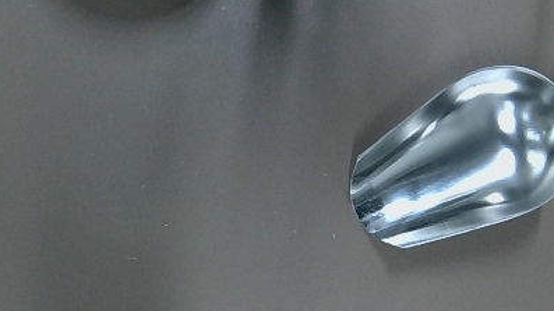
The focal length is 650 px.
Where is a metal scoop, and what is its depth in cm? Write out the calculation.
Location: (486, 152)
Endpoints: (508, 66), (552, 197)
Apparent size = sqrt((552 - 508)^2 + (197 - 66)^2) = 138 px
Physical size: about 8.8 cm
Depth = focal length * physical size / apparent size = 650 * 8.8 / 138 = 41.4 cm
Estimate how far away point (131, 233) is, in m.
0.436
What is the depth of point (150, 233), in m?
0.436
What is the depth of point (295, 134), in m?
0.447
